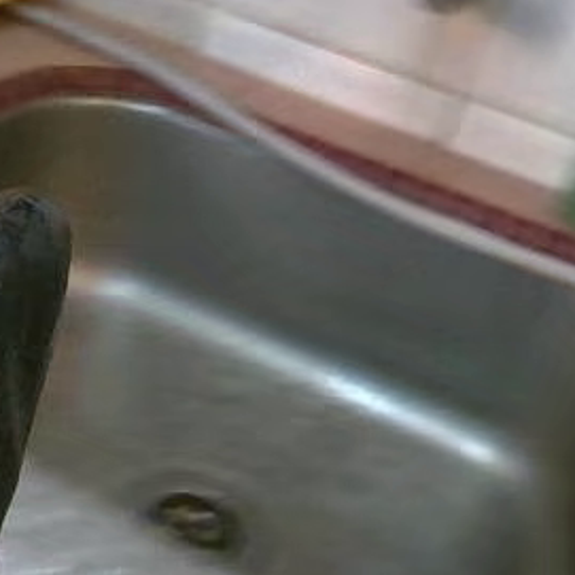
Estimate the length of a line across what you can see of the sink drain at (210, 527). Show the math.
Actual span ≈ 4.7 cm
Opposite edges: (164, 497), (237, 544)
Span in pixels = √((237 - 164)² + (544 - 497)²) = 87 px
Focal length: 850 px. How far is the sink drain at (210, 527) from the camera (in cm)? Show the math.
Distance = focal length × actual span / span in pixels = 850 × 4.7 / 87 = 45.9 cm
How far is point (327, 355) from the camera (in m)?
0.53
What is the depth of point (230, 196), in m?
0.52
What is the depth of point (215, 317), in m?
0.55
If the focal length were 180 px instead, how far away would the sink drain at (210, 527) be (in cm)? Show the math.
Distance = focal length × actual span / span in pixels = 180 × 4.7 / 87 = 9.7 cm
